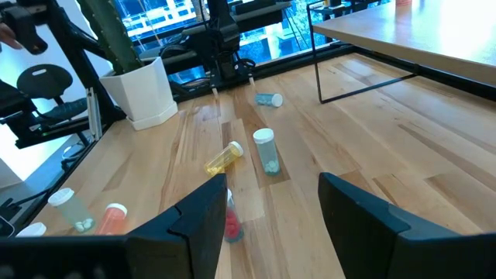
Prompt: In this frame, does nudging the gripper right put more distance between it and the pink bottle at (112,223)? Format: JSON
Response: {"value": true}

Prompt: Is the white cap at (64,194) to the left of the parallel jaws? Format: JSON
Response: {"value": true}

